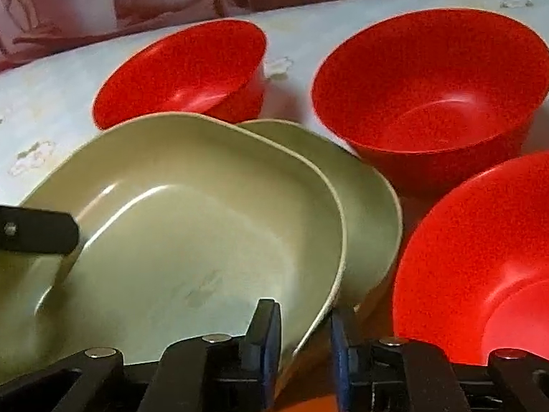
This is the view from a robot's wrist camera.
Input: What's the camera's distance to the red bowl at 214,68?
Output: In camera coordinates, the red bowl at 214,68 has a depth of 36.3 cm.
